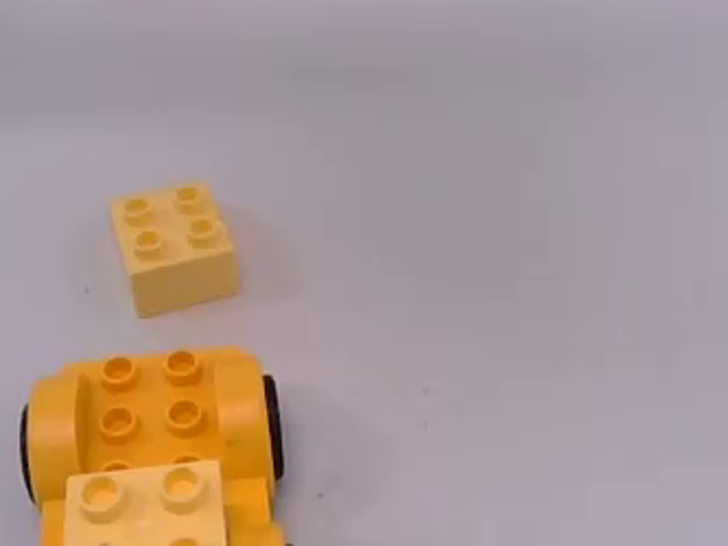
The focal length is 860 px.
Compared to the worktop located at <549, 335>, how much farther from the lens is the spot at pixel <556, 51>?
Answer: Roughly 0.114 m.
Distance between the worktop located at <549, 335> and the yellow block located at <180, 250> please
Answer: Roughly 0.113 m.
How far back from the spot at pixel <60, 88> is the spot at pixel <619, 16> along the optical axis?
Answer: Roughly 0.053 m.
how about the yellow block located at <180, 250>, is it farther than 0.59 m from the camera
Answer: No.
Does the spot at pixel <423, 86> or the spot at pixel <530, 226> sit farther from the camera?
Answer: The spot at pixel <423, 86>.
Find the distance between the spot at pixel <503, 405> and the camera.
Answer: Roughly 0.239 m.
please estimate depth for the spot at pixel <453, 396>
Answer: Roughly 0.241 m.
